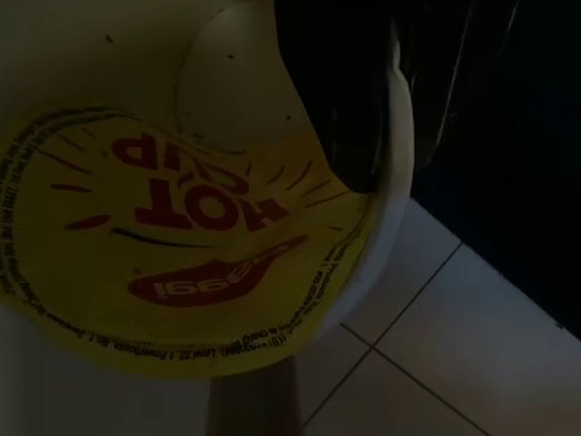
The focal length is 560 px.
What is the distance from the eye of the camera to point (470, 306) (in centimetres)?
71.4

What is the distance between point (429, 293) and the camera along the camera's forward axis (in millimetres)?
716

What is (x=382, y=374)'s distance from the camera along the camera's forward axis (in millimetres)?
743

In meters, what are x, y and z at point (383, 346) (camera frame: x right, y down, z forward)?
(0.124, 0.170, 0.736)

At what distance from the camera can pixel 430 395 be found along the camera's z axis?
0.742 metres

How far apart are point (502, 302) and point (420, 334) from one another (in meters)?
0.114

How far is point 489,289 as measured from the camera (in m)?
0.707

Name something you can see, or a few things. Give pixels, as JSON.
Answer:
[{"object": "white cup", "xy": [140, 139]}]

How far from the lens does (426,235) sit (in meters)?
0.704

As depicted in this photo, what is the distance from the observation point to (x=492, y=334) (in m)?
0.717

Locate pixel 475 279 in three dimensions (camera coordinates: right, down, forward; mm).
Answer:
(237, 79, 706)

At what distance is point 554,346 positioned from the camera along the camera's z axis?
71.0 centimetres
